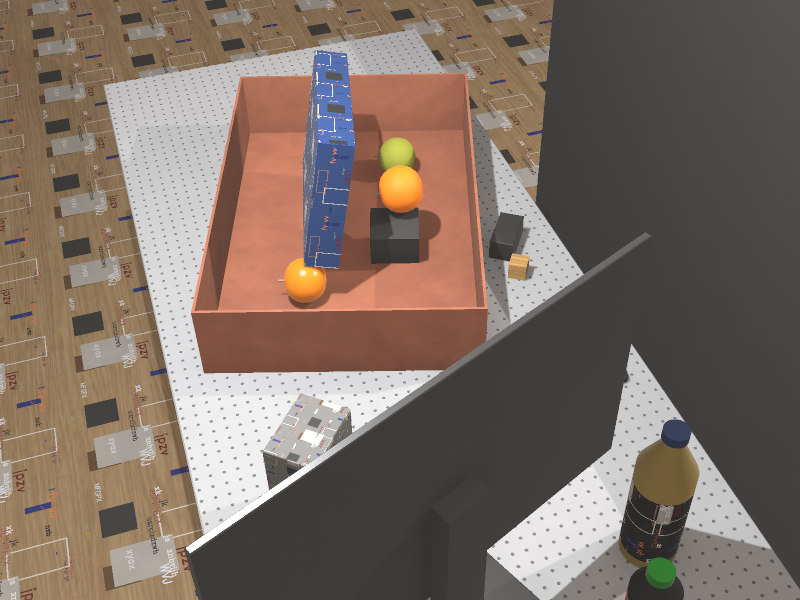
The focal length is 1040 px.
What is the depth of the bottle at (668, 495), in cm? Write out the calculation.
Real size ≈ 6.8 cm
Opposite edges: (630, 486), (691, 501)
Size in the image = √((691 - 630)² + (501 - 486)²) = 63 px
Depth = focal length · real size / size in the image = 1040 · 6.8 / 63 = 112.3 cm
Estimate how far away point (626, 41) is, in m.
1.993
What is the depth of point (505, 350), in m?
0.917
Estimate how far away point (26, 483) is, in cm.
228.2
